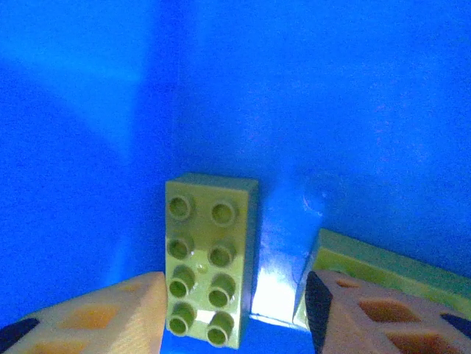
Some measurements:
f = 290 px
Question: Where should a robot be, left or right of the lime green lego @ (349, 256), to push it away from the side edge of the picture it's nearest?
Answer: Right

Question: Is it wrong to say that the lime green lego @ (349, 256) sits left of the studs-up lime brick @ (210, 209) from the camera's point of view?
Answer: Yes

